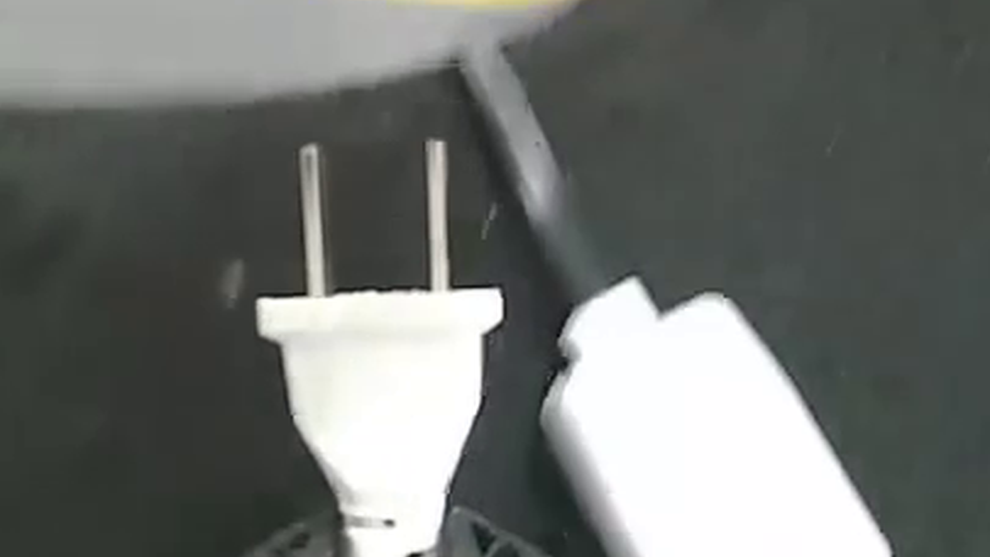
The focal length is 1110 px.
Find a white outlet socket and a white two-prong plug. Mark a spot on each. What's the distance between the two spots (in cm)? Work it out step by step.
White outlet socket: pixel (715, 484), depth: about 15.3 cm
White two-prong plug: pixel (372, 379), depth: about 11.1 cm
Gap across the image: about 4.6 cm
Depth gap = 15.3 - 11.1 = 4.2 cm
Distance = sqrt(gap across the image^2 + depth gap^2) = sqrt(4.6^2 + 4.2^2) = 6.2 cm
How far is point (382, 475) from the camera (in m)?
0.115
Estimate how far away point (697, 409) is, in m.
0.154
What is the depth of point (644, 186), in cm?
17.7
